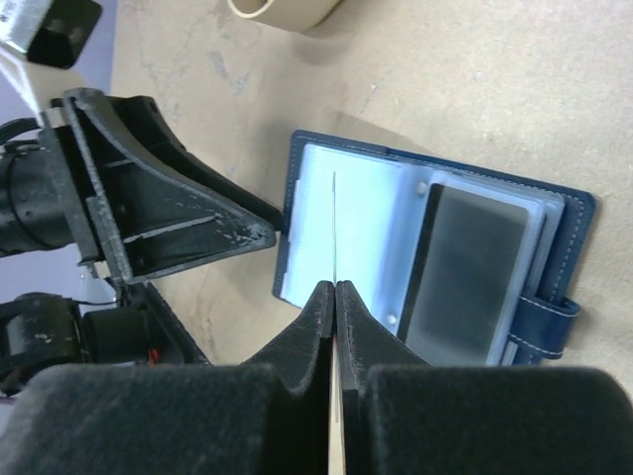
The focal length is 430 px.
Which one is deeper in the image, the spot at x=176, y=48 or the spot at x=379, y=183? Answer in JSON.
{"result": "spot at x=176, y=48"}
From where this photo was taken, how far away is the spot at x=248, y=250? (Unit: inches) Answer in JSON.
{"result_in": 9.6}
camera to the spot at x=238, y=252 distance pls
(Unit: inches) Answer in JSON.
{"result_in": 9.6}
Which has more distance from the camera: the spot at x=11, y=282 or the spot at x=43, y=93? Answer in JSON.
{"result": "spot at x=11, y=282"}
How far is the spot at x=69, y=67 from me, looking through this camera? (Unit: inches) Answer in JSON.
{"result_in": 9.8}
